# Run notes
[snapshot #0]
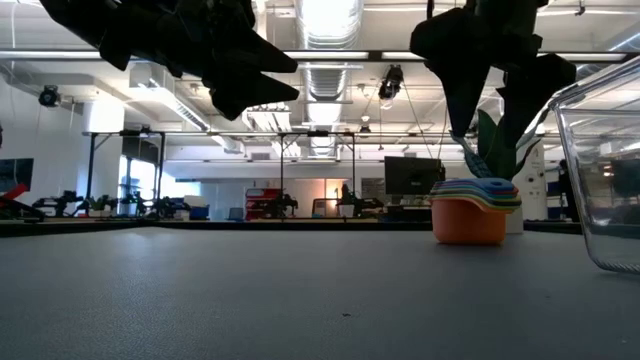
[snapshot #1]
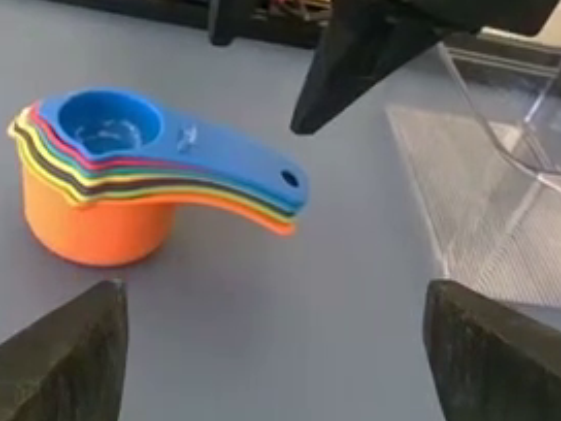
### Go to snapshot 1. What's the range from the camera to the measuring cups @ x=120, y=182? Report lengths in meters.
0.293

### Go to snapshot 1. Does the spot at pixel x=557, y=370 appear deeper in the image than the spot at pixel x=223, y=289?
no

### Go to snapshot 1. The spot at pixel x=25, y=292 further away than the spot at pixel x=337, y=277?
no

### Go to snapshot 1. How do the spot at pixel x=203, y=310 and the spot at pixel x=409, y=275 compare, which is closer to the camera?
spot at pixel x=203, y=310

